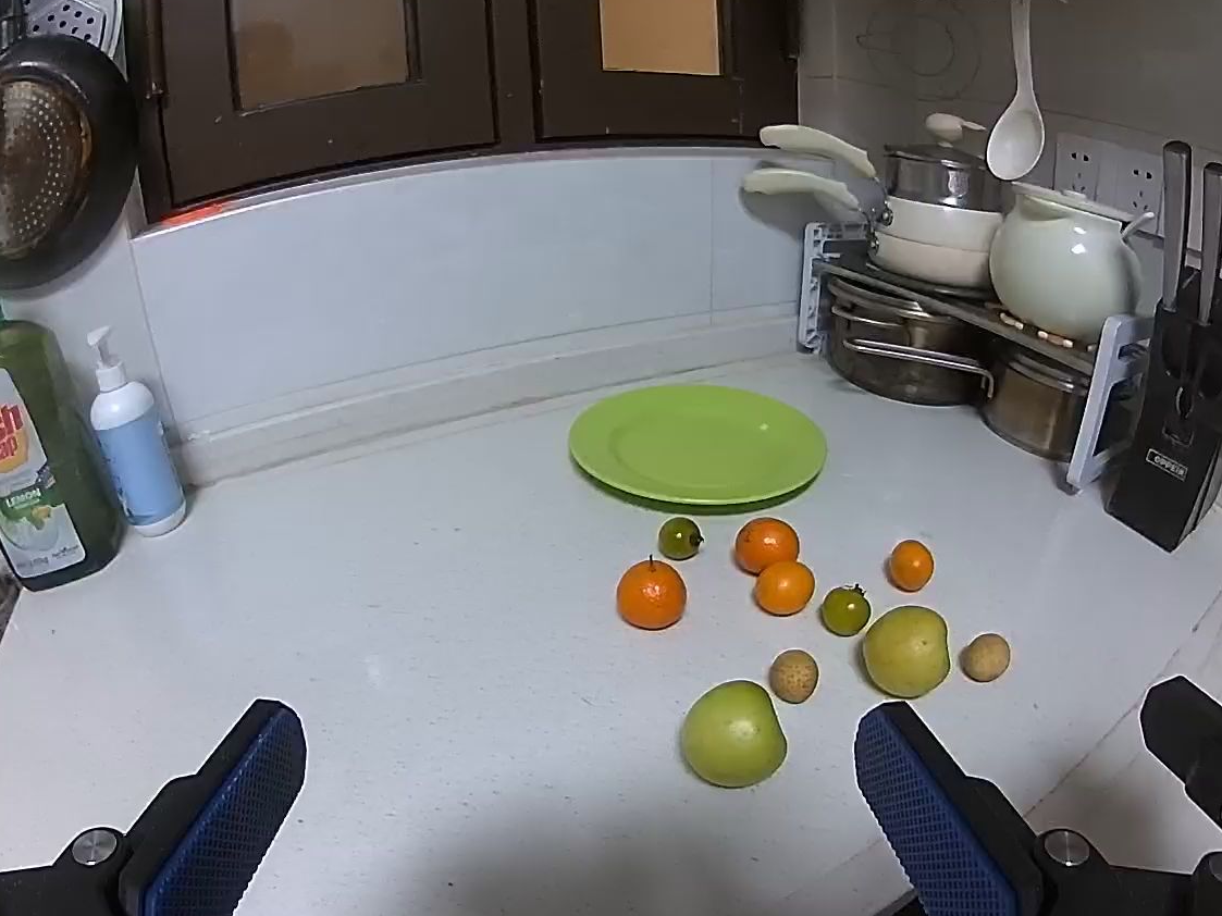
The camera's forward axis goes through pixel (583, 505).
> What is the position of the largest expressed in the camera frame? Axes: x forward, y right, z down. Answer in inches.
(15.1, 1.6, 1.8)
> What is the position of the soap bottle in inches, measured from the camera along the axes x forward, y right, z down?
(15.7, -17.0, -1.8)
